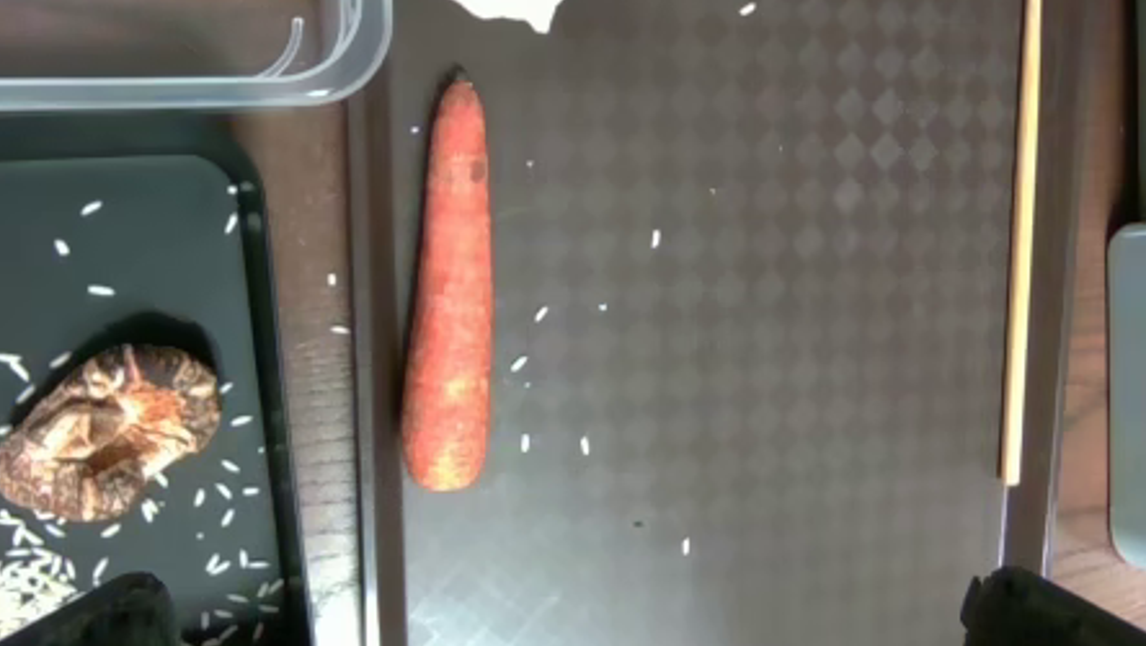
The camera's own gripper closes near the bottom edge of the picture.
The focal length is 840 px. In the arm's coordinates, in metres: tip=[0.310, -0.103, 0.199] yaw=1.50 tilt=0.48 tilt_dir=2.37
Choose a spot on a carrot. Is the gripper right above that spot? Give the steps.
Carrot: pixel (450, 352)
Where the gripper would land: (387, 361)
Offset right in the image ~ 0.019 m
Offset up in the image ~ 0.005 m
Image right, in the arm's axes = (cos(yaw), sin(yaw)) = (cos(1.50), sin(1.50)) = (0.071, 0.997)
Image up, in the arm's axes = (-sin(yaw), cos(yaw)) = (-0.997, 0.071)
Move = offset right * image right + offset up * image up = 0.019 * (0.071, 0.997) + 0.005 * (-0.997, 0.071) = (-0.004, 0.019) m
Target = tip + move = (0.310, -0.103) + (-0.004, 0.019) = (0.306, -0.084) m
Distance to move = sqrt((-0.004)**2 + 0.019**2) = 0.019 m
Lined up (within 0.02 m)? 0.019 < 0.02, so yes
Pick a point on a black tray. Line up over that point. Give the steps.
Black tray: pixel (662, 611)
Where the gripper would land: (387, 361)
Offset right in the image ~ 0.107 m
Offset up in the image ~ -0.105 m
Image right, in the arm's axes = (cos(yaw), sin(yaw)) = (cos(1.50), sin(1.50)) = (0.071, 0.997)
Image up, in the arm's axes = (-sin(yaw), cos(yaw)) = (-0.997, 0.071)
Move = offset right * image right + offset up * image up = 0.107 * (0.071, 0.997) + (-0.105) * (-0.997, 0.071) = (0.112, 0.099) m
Target = tip + move = (0.310, -0.103) + (0.112, 0.099) = (0.422, -0.004) m
Distance to move = sqrt(0.112**2 + 0.099**2) = 0.149 m
Lined up to begin with (within 0.02 m)? 0.149 >= 0.02, so no
